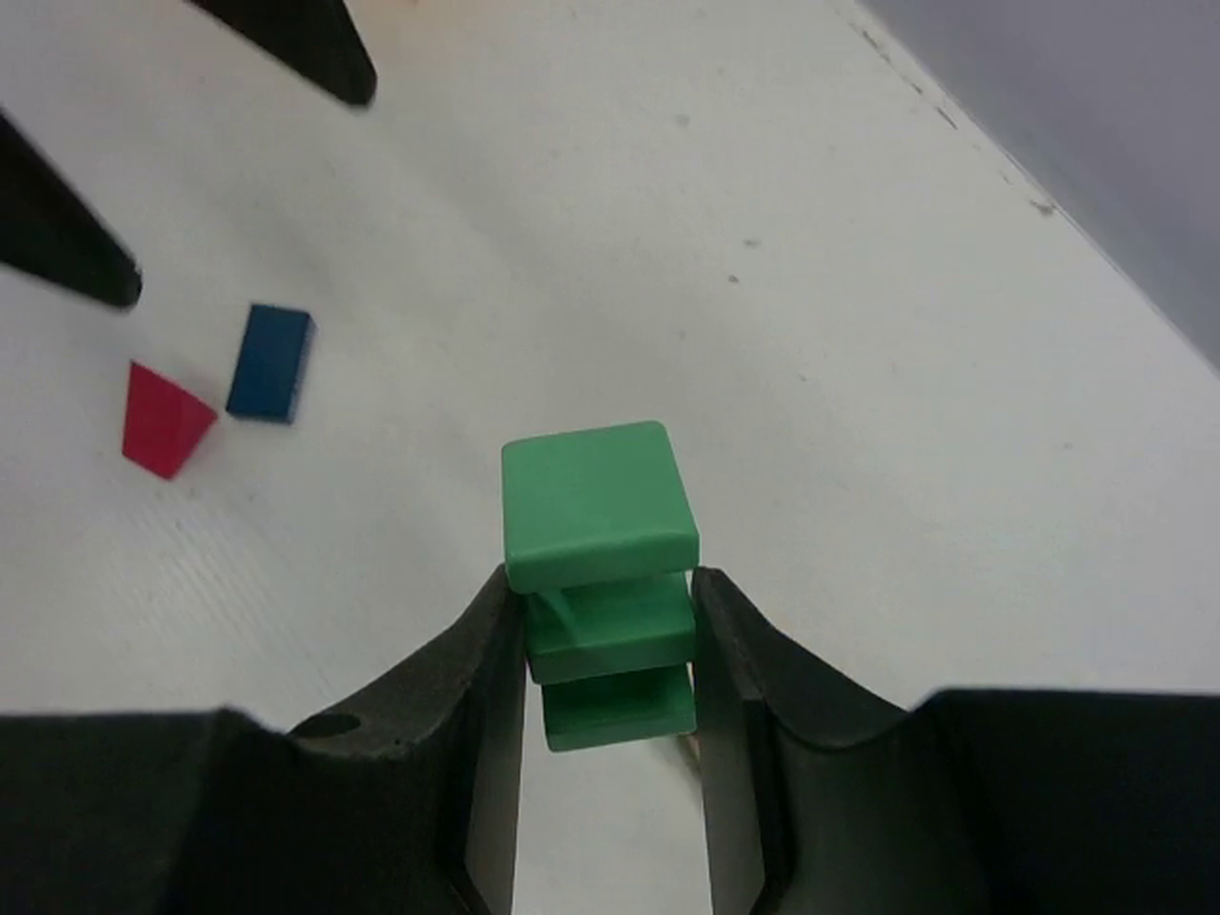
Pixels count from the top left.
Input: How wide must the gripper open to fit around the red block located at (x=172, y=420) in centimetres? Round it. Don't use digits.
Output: four centimetres
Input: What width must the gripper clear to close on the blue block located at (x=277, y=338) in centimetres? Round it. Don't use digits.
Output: three centimetres
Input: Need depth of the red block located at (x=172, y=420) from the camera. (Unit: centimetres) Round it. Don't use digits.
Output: thirty-six centimetres
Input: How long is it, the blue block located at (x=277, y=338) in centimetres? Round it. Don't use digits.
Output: six centimetres
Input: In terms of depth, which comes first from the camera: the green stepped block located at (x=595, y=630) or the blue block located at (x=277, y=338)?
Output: the green stepped block
